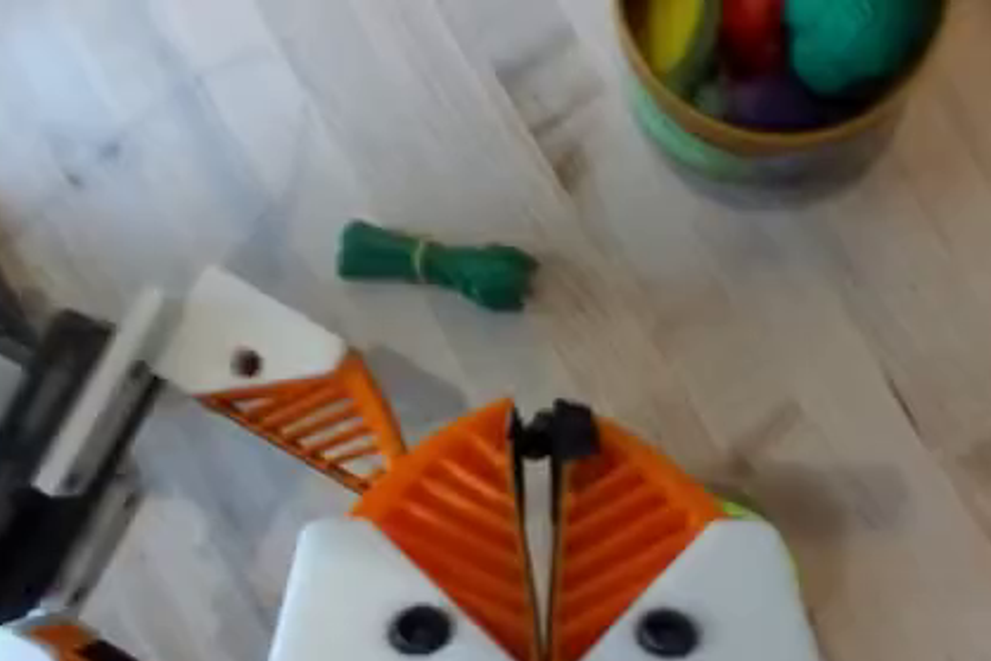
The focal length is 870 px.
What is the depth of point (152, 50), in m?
0.489
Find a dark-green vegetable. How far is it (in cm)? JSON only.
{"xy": [437, 261], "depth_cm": 44.2}
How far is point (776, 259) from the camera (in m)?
0.458
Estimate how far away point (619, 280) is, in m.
0.462
